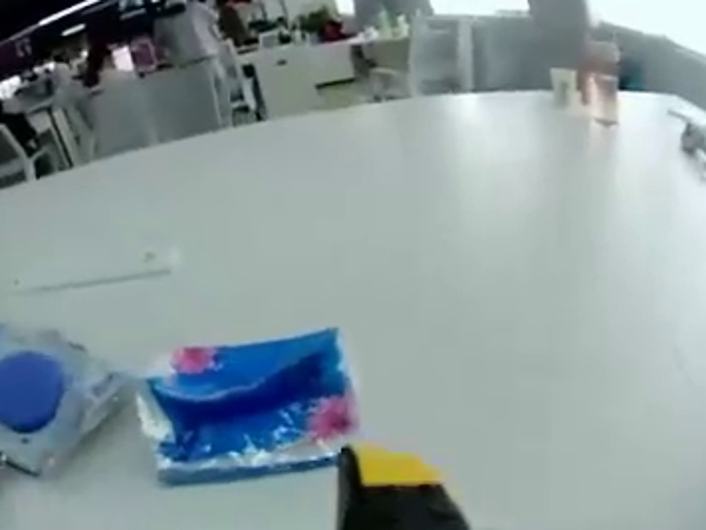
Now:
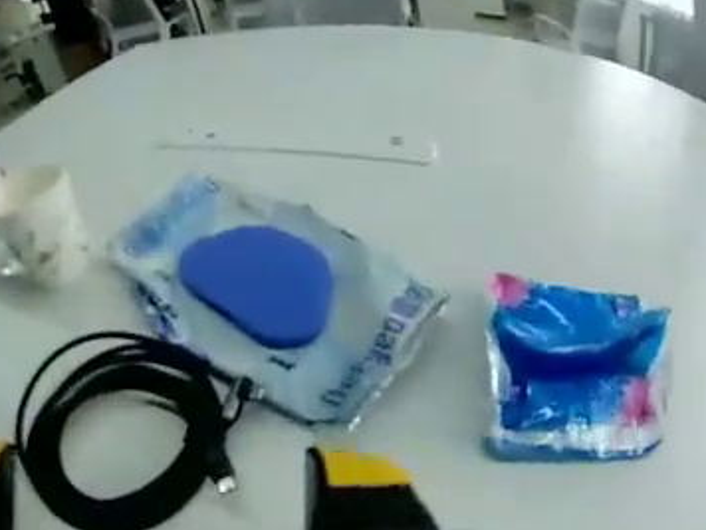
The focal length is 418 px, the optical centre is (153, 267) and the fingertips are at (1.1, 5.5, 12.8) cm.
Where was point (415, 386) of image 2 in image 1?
[110, 442]
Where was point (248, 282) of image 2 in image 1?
[10, 391]
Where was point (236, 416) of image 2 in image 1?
out of view
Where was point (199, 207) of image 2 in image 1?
out of view
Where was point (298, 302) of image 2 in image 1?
[37, 399]
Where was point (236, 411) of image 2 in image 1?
out of view
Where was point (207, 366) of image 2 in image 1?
out of view
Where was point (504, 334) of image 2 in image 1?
[160, 395]
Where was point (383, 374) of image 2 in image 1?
[73, 438]
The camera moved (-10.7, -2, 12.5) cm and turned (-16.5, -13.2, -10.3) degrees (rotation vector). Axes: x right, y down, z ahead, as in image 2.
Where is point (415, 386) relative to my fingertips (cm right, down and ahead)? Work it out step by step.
Same point in image 1: (110, 442)
Lens distortion: too large to triangulate
Depth ≈ 17.2 cm
Right of the camera ≈ 13.0 cm
Down from the camera ≈ 5.9 cm
From the fingertips = (right, down, depth) - fingertips = (13.0, 5.9, 17.2) - (1.1, 5.5, 12.8) = (11.9, 0.4, 4.4) cm
Between the fingers? no
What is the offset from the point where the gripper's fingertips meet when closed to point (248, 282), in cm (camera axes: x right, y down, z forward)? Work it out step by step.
Same point in image 1: (10, 391)
Lens distortion: too large to triangulate
Depth ≈ 24.4 cm
Right of the camera ≈ 5.7 cm
Down from the camera ≈ 0.9 cm
From the fingertips = (right, down, depth) - fingertips = (5.7, 0.9, 24.4) - (1.1, 5.5, 12.8) = (4.6, -4.6, 11.6) cm
Between the fingers? no
